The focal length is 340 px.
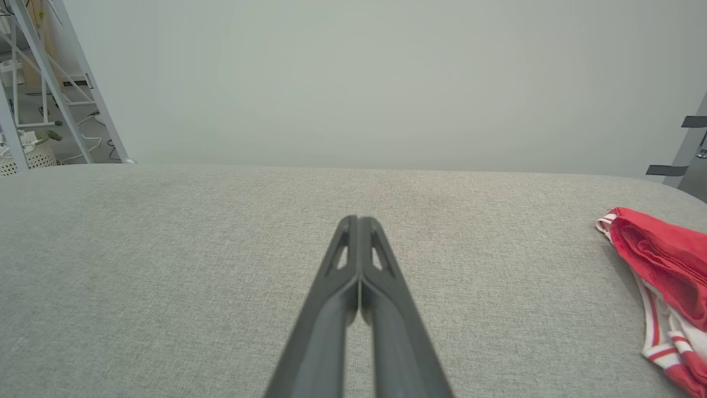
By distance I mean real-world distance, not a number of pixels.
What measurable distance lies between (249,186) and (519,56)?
469 millimetres

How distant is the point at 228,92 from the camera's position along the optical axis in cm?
67.8

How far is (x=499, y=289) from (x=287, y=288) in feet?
0.562

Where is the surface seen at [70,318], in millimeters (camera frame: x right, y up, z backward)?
(-229, -97, -261)

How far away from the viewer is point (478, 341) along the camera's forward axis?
233 millimetres

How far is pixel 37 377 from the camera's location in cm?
22.2

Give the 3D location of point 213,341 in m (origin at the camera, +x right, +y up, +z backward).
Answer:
(-0.101, -0.103, -0.239)

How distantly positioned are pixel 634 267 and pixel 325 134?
0.540 meters

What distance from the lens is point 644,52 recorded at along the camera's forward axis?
0.502 m

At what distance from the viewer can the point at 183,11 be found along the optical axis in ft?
1.976

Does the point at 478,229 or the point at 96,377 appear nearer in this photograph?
the point at 96,377

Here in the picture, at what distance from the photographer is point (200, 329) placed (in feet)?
0.811

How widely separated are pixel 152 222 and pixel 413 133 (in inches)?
18.34

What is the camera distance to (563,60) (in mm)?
530

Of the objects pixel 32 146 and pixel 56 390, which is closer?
pixel 56 390

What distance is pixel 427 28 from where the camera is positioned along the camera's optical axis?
0.541 metres

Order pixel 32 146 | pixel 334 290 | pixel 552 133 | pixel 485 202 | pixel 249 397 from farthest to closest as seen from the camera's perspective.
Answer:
pixel 32 146 > pixel 552 133 > pixel 485 202 > pixel 249 397 > pixel 334 290

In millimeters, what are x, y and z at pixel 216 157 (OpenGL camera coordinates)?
(-321, 97, -776)

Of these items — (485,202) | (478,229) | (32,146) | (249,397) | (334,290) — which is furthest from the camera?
(32,146)

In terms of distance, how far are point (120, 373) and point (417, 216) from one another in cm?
28.4

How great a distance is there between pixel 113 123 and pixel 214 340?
783 mm

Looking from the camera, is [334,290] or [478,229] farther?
[478,229]

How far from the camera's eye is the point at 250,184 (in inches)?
17.27
